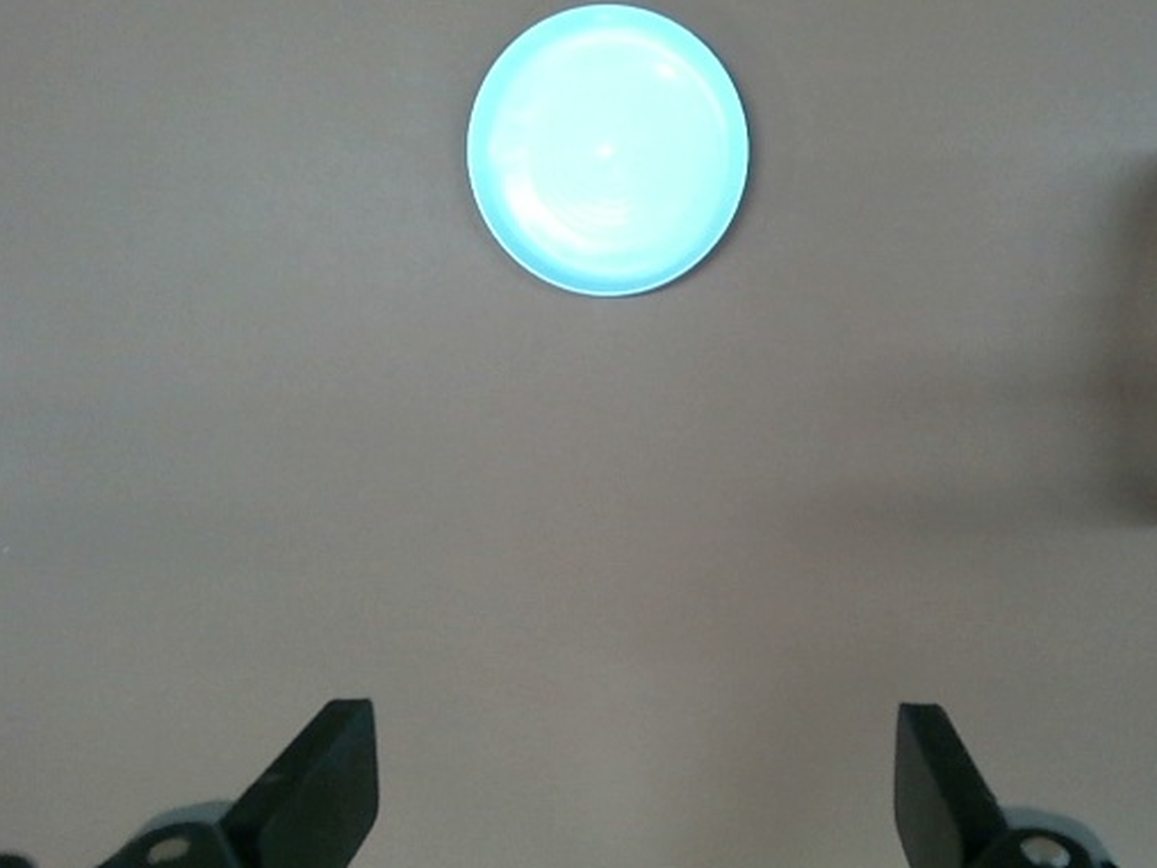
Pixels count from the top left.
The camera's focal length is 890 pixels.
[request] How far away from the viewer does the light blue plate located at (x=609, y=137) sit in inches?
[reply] 23
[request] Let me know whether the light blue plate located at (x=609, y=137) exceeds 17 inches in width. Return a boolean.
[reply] False
